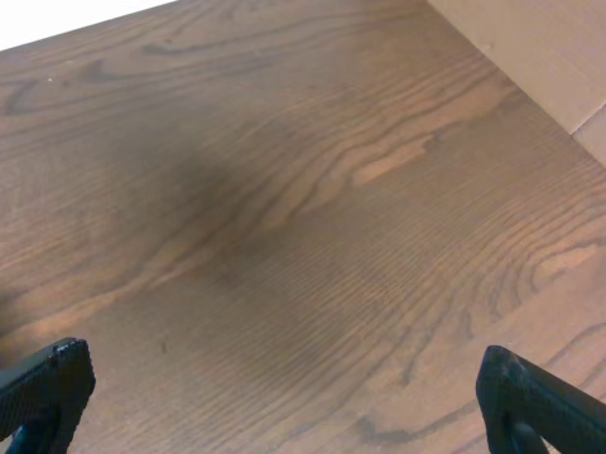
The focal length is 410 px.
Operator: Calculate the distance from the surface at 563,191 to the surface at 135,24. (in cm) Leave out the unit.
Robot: 54.2
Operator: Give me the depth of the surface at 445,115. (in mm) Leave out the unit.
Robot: 494
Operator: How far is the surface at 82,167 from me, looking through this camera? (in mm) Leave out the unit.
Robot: 399
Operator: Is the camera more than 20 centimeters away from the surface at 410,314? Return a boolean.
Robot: True
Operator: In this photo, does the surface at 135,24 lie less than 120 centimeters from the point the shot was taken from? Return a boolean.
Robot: True
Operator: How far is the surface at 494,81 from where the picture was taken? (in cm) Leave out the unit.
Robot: 53.2
